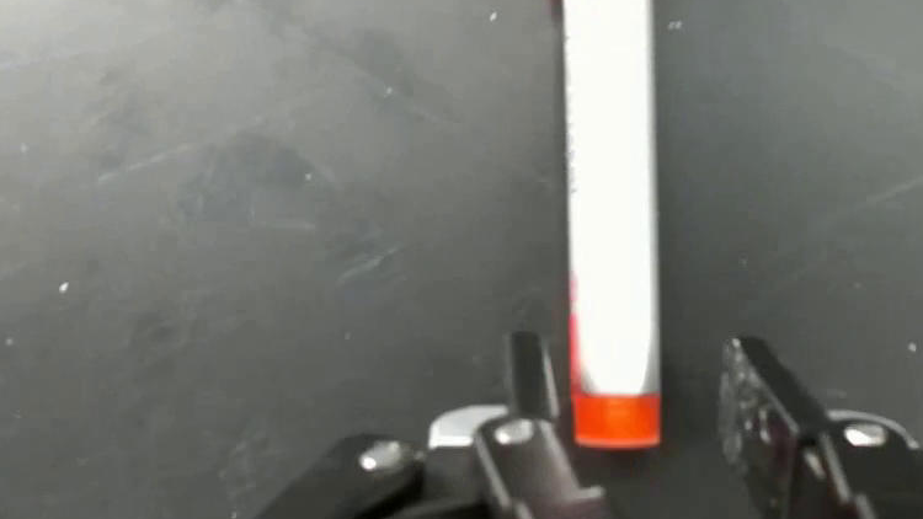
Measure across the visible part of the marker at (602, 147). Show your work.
Physical size ≈ 1.7 cm
Opposite edges: (566, 148), (656, 147)
Apparent size = √((656 − 566)² + (148 − 147)²) = 90 px
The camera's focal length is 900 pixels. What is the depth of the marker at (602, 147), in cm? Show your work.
Distance = focal length × physical size ÷ apparent size = 900 × 1.7 ÷ 90 = 17.0 cm
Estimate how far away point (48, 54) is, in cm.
18.1
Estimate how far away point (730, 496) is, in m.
0.18
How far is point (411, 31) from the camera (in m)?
0.18
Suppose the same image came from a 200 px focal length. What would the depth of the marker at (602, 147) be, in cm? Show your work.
Distance = focal length × physical size ÷ apparent size = 200 × 1.7 ÷ 90 = 3.8 cm
